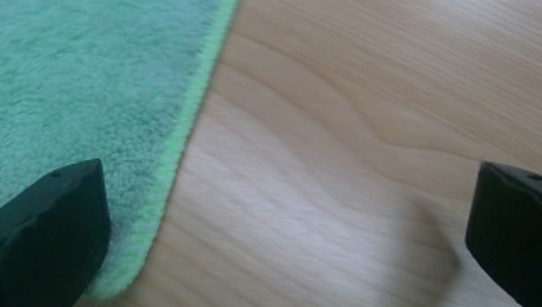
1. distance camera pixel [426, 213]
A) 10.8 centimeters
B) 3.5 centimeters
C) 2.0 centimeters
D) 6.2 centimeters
A
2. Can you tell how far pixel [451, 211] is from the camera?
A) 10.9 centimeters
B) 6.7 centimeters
A
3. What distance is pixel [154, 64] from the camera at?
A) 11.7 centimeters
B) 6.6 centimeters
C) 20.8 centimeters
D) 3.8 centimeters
A
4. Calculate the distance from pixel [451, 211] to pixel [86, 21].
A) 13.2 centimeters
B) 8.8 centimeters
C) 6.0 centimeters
A
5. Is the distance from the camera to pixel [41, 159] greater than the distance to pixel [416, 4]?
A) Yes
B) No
B
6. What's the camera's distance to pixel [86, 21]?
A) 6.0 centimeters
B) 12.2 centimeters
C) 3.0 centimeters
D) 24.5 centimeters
B
